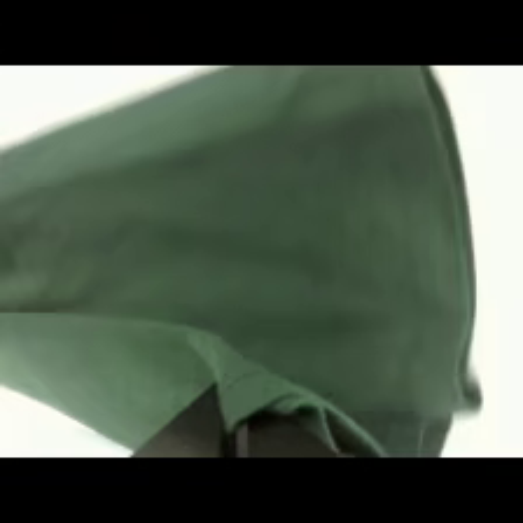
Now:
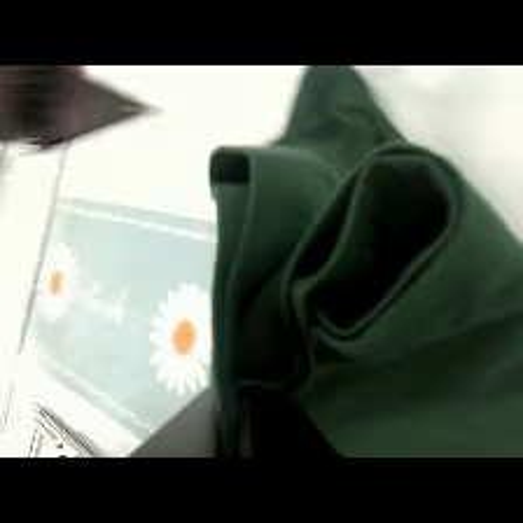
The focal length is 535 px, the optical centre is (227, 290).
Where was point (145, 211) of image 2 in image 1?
out of view
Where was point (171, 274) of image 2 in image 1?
out of view
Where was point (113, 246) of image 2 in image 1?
out of view
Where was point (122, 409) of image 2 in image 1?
out of view
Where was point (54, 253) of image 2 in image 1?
out of view
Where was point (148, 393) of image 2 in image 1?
out of view
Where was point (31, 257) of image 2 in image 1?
out of view
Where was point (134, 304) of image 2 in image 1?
out of view
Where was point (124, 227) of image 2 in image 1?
out of view
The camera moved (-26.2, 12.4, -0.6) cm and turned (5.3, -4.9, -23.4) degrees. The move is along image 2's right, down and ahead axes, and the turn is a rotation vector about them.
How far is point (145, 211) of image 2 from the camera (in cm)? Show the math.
Match in image 1: out of view, so can't triangulate
Depth by eye ≈ 68.5 cm
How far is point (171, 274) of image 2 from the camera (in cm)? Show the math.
Match in image 1: out of view, so can't triangulate
Depth by eye ≈ 63.1 cm
